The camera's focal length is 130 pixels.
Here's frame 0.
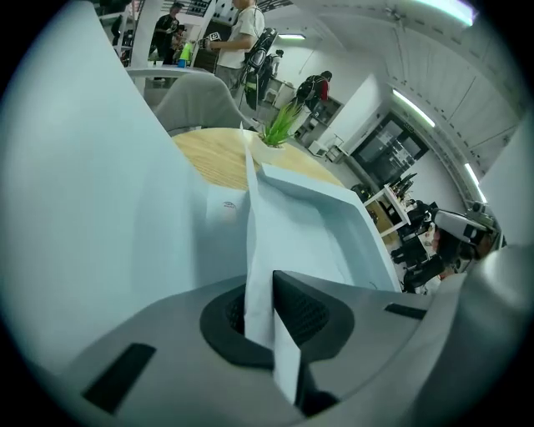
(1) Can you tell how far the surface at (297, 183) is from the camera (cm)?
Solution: 17.4 cm
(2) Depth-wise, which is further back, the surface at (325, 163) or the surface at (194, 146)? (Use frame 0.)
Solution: the surface at (325, 163)
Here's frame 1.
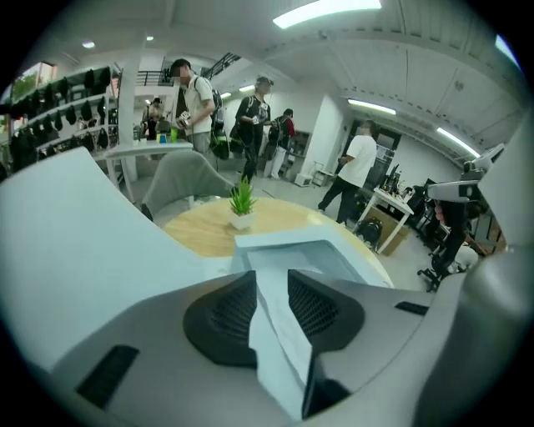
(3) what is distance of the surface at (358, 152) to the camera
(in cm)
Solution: 128.9 cm
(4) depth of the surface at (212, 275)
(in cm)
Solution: 20.7 cm
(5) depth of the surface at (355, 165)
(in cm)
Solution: 138.1 cm
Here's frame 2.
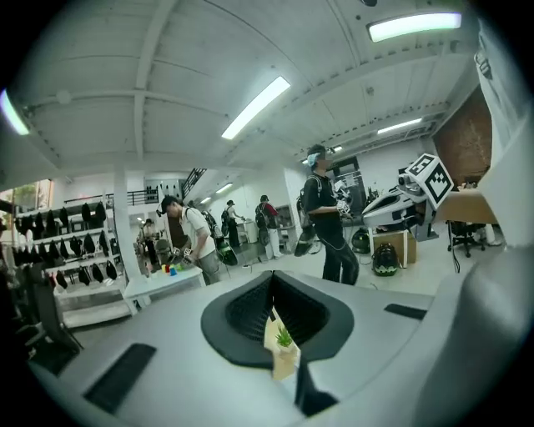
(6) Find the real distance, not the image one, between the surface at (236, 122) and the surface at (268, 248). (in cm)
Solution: 272.1 cm
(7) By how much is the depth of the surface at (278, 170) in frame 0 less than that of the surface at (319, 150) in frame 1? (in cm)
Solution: 309.3 cm
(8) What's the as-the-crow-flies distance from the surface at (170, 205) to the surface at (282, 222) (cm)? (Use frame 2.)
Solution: 281.5 cm
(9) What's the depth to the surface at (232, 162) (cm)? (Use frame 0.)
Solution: 22.3 cm
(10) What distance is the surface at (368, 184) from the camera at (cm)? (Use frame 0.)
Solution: 387.0 cm
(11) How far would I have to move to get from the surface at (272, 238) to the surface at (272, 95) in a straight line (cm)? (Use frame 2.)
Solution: 274.9 cm
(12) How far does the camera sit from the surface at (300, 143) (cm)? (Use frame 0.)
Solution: 272.6 cm
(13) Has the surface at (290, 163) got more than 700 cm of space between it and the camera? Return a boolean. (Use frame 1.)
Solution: false
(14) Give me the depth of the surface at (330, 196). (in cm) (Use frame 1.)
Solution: 179.8 cm
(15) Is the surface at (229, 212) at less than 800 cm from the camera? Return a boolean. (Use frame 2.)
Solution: true
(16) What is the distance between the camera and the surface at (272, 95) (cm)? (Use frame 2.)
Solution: 111.3 cm
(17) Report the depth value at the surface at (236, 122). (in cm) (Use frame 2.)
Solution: 144.9 cm
